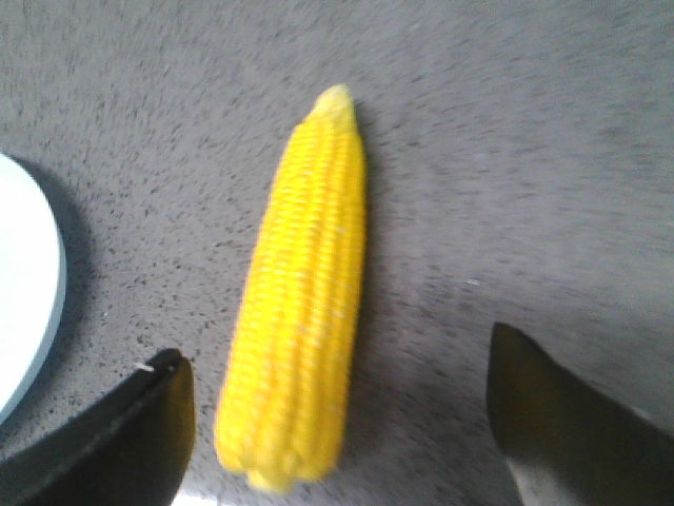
The distance of the surface at [28, 488] from the surface at [395, 305] is about 191 millimeters.
Between the surface at [28, 488] and the surface at [452, 216], the object deeper in the scene is the surface at [452, 216].
Measured in 3D, the distance from the surface at [452, 216] to the surface at [612, 421] is 185 millimeters.
Between the surface at [196, 459] and the surface at [152, 484], the nearer to the camera turns out to be the surface at [152, 484].
The straight-line distance between the surface at [468, 355] and the surface at [196, 459] is 127 millimeters.
